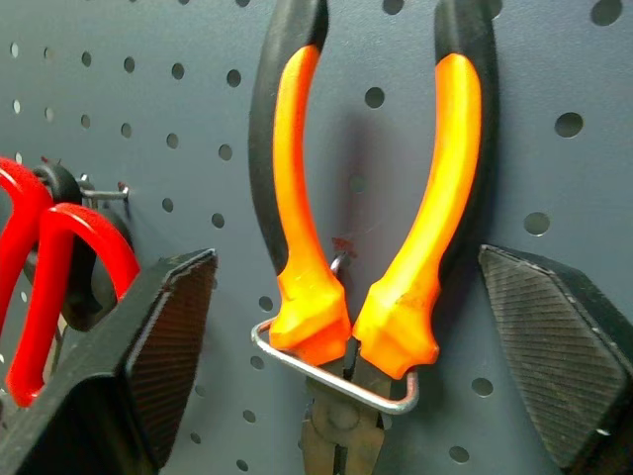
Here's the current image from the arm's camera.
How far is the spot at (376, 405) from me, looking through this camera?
3.5 in

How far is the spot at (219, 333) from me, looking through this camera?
6.3 in

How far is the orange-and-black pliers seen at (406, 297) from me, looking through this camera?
3.8 in

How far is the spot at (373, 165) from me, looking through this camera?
4.7 in

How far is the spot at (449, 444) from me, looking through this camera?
5.0 in

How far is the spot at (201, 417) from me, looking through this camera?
7.0 in

